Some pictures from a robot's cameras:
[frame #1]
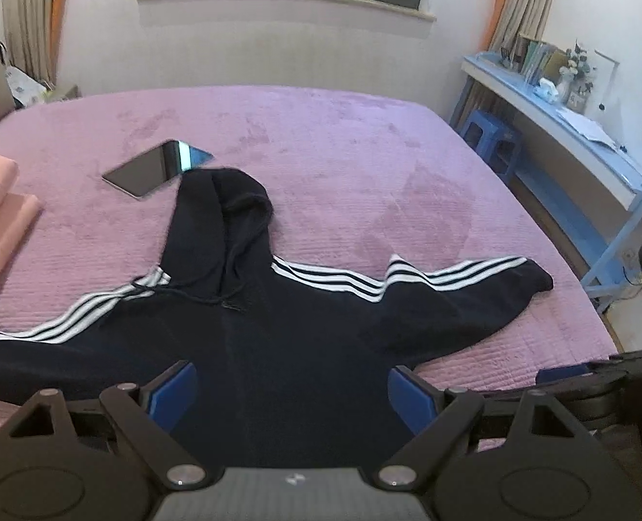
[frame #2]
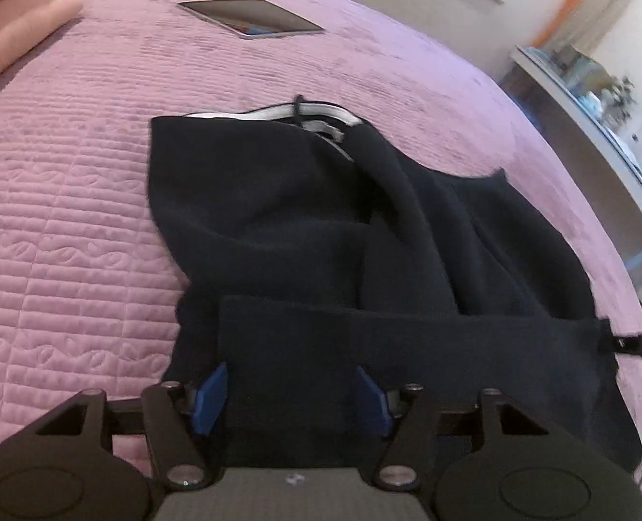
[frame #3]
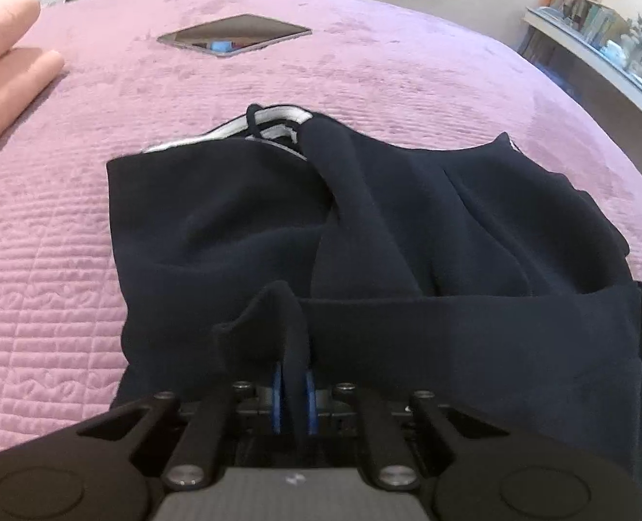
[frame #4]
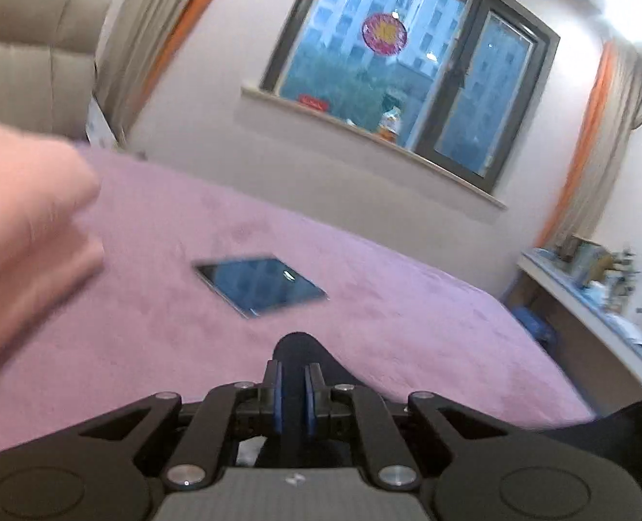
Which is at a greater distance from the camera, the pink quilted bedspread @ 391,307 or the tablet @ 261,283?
The pink quilted bedspread, I'd say.
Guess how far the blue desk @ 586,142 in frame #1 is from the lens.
I'd estimate 47.1 inches.
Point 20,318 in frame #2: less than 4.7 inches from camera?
no
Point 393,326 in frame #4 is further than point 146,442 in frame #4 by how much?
Point 393,326 in frame #4 is farther by 27.7 inches.
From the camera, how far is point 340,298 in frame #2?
Its depth is about 8.4 inches.
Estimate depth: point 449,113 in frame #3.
That's 19.2 inches.
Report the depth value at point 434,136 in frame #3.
The depth is 16.8 inches.
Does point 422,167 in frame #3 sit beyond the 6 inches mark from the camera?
yes
